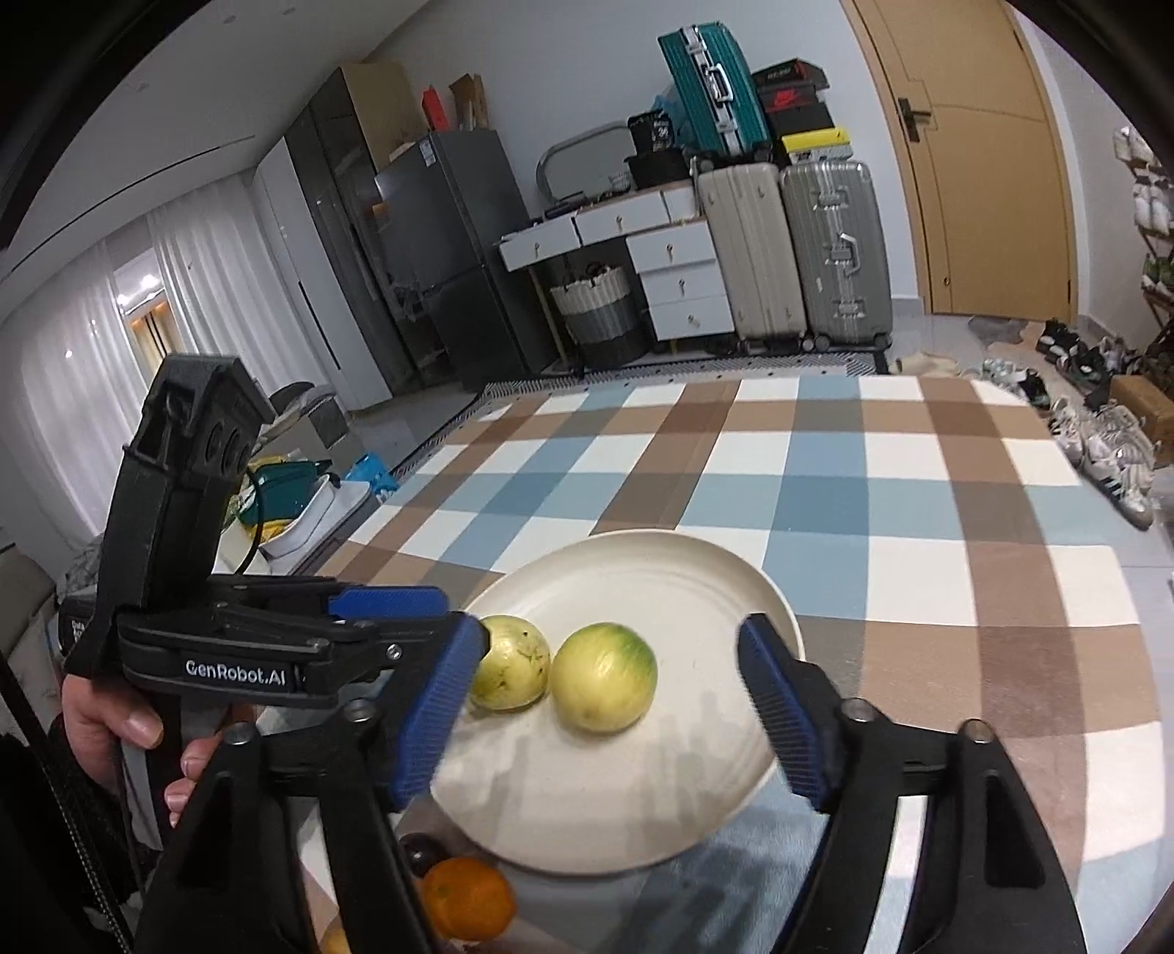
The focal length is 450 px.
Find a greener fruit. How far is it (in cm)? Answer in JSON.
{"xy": [605, 671], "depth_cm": 17.7}
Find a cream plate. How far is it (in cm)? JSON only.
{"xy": [552, 800], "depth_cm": 17.6}
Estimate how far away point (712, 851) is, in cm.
14.0
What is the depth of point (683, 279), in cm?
159.9
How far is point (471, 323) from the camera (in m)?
2.097
